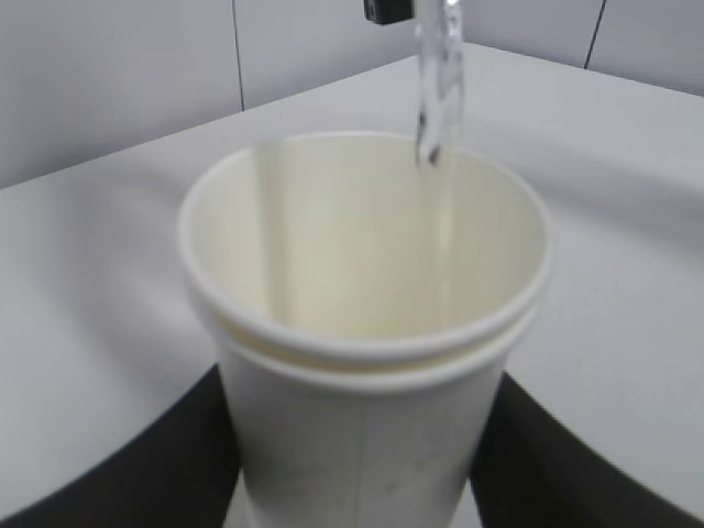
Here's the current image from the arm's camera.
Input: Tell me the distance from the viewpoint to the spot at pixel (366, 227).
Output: 123 millimetres
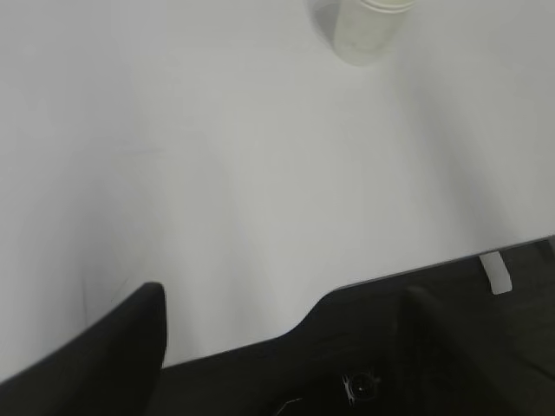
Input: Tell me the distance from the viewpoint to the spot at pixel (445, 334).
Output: 92 millimetres
